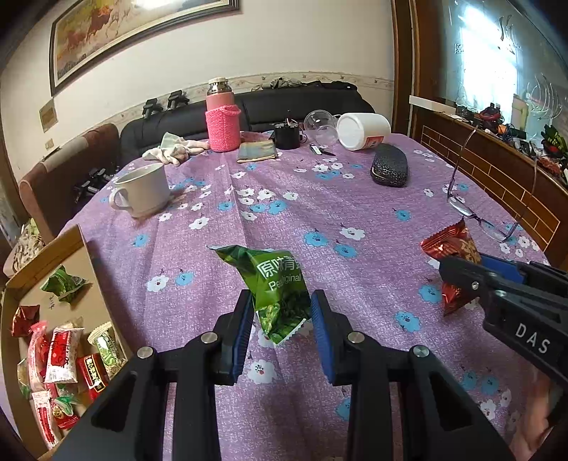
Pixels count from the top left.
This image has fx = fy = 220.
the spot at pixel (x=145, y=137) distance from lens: 1.181 metres.
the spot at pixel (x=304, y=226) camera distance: 0.241 metres.
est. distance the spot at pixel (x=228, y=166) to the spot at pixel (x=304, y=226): 0.242 metres.
